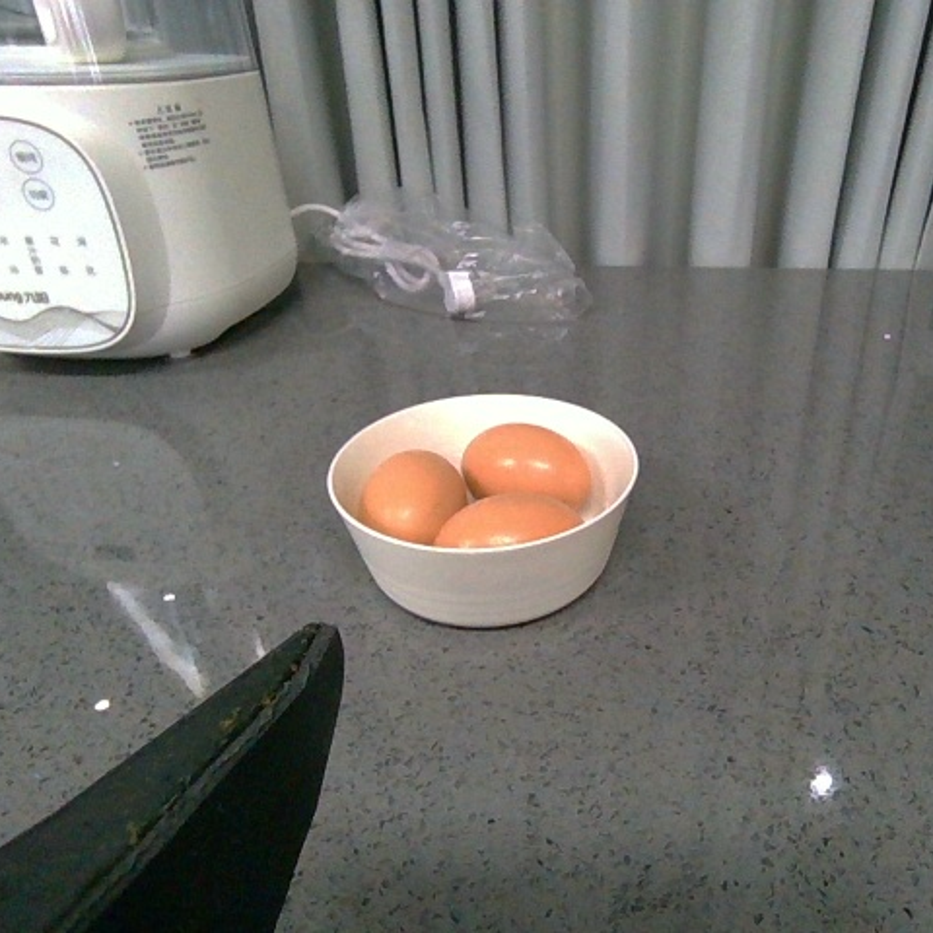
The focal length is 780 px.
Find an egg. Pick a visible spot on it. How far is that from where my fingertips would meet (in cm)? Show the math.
Where the fingertips would meet: pixel (641, 649), depth ≈ 10.0 cm
Egg: pixel (504, 519), depth ≈ 27.2 cm
Forward = object depth − fingertip depth = 27.2 − 10.0 = 17.2 cm
Right of the fingertips ≈ -3.4 cm
Down from the fingertips ≈ -0.7 cm
Distance = √(forward² + right² + down²) = √(17.2² + (-3.4)² + (-0.7)²) = 17.5 cm
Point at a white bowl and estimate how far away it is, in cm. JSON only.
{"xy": [490, 587], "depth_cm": 26.4}
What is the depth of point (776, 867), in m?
0.208
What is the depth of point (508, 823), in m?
0.219
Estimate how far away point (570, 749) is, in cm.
24.1
